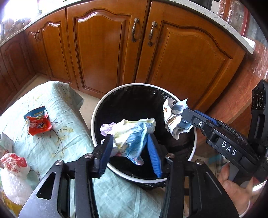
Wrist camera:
More than 110 millimeters between the camera and the pale green floral cloth at (58, 104)? Write 1 for yes and 0 for no. 1
how far away is the spot at (106, 43) from the camera in this shot
Measure in mm. A rough figure will do. Reply in plain English. About 411 millimeters from the camera.
Does the round bin at (95, 117) lie farther from the camera than the spot at (174, 56)? Write 1 for yes and 0 for no. 0
Which is farther from the spot the photo was taken from, the spot at (138, 116) or the spot at (131, 77)? Reply in plain English. The spot at (131, 77) sits farther back.
Determine whether the spot at (211, 73) or the spot at (118, 178) is closer to the camera. Reply in plain English. The closer one is the spot at (118, 178).
